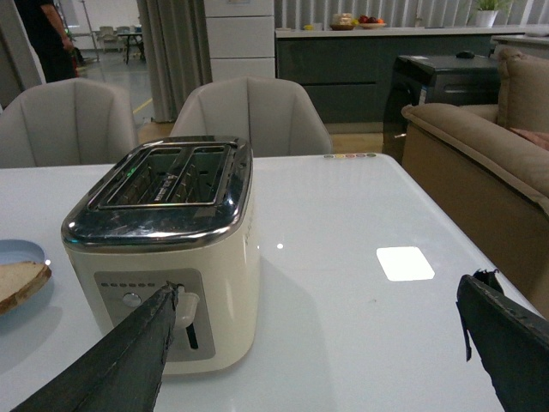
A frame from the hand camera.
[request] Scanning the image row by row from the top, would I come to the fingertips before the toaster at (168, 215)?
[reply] No.
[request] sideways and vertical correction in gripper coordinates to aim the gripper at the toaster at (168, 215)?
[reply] Shift 9 centimeters to the left and 7 centimeters down.
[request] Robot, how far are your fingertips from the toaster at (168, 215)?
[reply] About 20 centimeters from the toaster at (168, 215).
